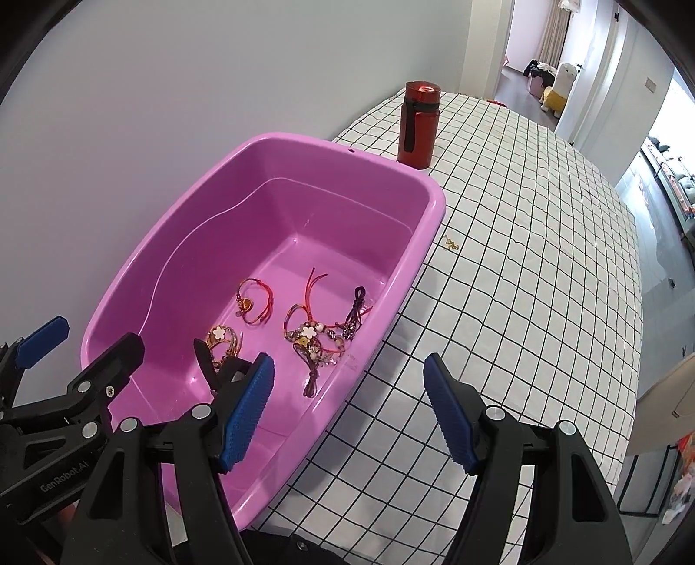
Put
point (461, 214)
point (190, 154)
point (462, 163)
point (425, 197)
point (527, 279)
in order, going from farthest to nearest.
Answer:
point (462, 163)
point (461, 214)
point (527, 279)
point (190, 154)
point (425, 197)

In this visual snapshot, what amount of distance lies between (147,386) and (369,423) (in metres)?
0.288

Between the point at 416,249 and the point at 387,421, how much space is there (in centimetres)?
22.9

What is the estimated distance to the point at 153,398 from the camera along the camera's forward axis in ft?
0.814

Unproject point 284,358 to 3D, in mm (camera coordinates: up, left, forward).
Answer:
(-84, 87, 346)

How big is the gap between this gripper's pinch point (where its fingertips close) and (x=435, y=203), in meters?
0.160

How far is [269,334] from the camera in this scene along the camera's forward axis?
36.1cm

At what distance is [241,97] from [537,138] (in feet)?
2.767

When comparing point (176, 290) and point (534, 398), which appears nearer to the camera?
point (176, 290)

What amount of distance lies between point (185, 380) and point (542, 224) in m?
0.711

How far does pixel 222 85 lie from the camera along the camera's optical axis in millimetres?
262

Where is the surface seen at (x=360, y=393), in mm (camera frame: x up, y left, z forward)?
(-125, -15, 329)

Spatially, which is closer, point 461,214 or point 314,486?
point 314,486

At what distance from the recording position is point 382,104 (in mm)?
630

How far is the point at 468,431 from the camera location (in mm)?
70

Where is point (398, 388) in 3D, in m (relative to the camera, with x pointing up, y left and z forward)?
(-0.120, -0.064, 0.329)

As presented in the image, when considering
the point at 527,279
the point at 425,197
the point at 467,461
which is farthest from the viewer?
the point at 527,279

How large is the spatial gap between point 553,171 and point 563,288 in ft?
1.284

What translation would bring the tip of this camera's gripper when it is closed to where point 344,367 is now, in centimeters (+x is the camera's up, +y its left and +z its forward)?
(-0.7, 0.4, 3.0)

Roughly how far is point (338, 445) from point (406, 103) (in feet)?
1.791

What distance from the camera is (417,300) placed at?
1.243 ft

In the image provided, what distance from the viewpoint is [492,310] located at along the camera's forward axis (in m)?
0.365

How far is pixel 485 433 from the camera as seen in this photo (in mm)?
70

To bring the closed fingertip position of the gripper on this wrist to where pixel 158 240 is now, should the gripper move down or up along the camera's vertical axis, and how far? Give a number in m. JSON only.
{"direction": "up", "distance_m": 0.095}

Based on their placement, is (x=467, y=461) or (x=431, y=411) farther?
(x=431, y=411)

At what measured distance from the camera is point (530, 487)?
246 millimetres

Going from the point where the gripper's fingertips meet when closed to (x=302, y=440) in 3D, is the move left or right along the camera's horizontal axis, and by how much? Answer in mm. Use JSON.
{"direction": "left", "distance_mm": 29}
